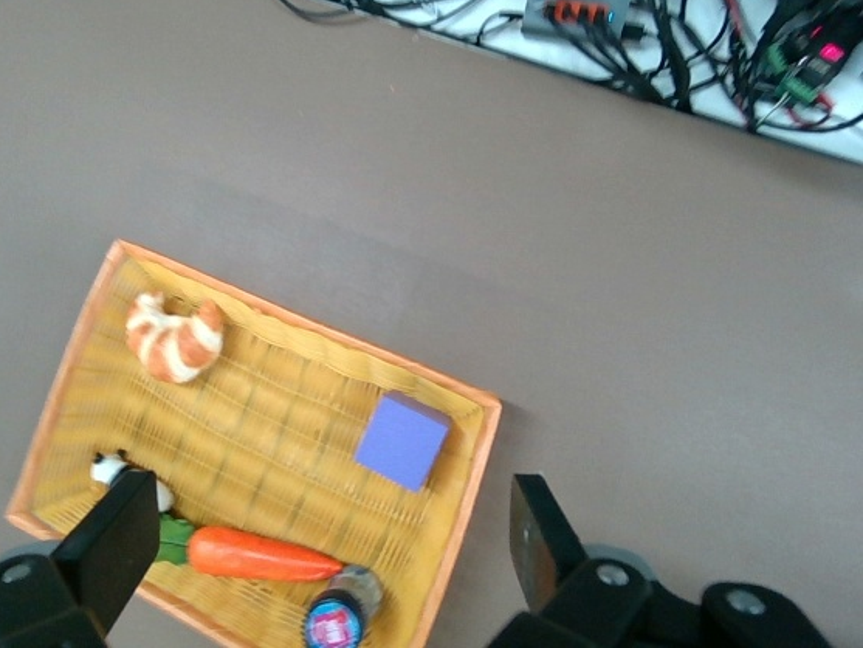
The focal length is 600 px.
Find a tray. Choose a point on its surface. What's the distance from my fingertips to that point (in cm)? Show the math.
Where the fingertips would meet: at (334, 509), depth ≈ 16.4 cm
Tray: at (73, 385), depth ≈ 57.5 cm
Forward = object depth - fingertip depth = 57.5 - 16.4 = 41.1 cm
Right of the fingertips ≈ -27.7 cm
Down from the fingertips ≈ 3.7 cm
Total distance = √(forward² + right² + down²) = √(41.1² + (-27.7)² + 3.7²) = 49.7 cm
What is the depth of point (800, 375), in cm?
50.8
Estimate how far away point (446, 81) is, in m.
0.60
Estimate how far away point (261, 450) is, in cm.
57.8
